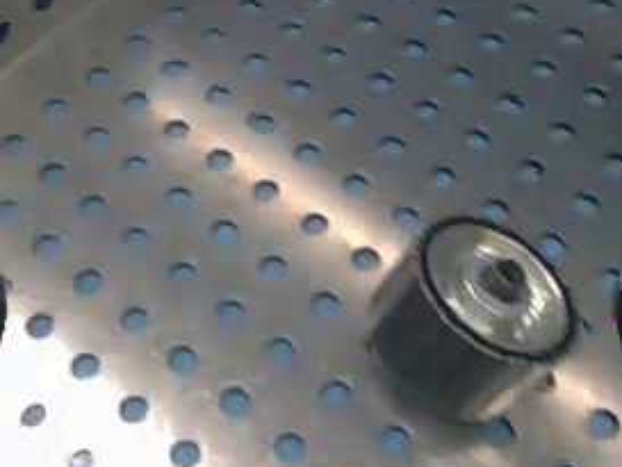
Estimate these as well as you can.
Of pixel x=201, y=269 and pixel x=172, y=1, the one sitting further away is pixel x=172, y=1.
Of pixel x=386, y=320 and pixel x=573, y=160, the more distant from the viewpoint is pixel x=573, y=160.
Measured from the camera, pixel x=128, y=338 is 21.4 cm away.
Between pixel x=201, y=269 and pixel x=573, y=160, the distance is 10.4 cm.
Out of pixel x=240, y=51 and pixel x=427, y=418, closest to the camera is pixel x=427, y=418.
